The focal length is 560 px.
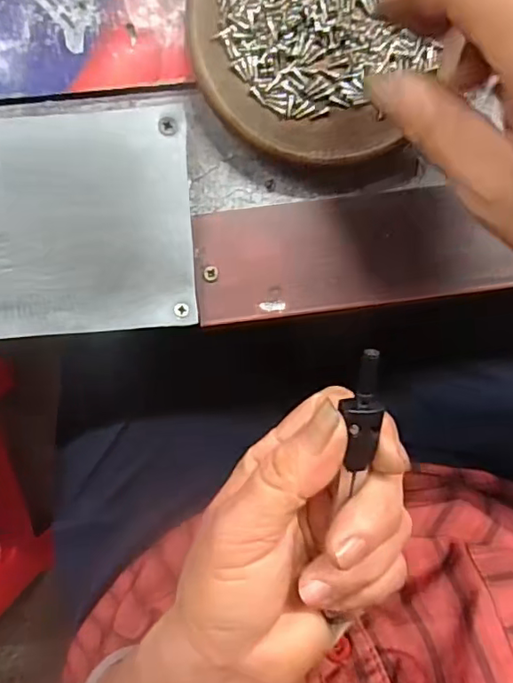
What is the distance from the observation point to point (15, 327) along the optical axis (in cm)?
24.2

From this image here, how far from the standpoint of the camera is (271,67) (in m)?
0.250

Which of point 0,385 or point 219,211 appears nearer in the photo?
point 219,211

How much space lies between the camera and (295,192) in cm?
26.3

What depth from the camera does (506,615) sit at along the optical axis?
0.778 ft

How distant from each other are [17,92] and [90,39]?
40 millimetres

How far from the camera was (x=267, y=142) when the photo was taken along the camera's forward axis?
241mm

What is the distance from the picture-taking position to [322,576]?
0.195 meters

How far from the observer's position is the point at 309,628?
0.696 feet

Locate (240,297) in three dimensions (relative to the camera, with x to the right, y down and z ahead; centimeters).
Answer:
(-0.9, -2.0, 25.9)

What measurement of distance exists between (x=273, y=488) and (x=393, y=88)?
14.3cm

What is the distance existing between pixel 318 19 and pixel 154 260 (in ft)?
0.406

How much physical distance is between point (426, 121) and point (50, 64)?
16.2 centimetres

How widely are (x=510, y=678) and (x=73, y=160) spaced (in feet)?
0.919

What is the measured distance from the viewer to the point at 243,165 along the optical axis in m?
0.260

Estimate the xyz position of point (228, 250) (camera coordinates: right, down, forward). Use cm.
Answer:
(-1.4, -4.1, 25.9)

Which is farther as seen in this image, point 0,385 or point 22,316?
point 0,385

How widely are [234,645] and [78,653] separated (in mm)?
212

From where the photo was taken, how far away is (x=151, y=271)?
0.248 m

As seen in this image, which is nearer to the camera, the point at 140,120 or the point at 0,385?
the point at 140,120

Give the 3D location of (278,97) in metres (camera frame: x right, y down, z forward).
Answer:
(0.008, -0.105, 0.250)
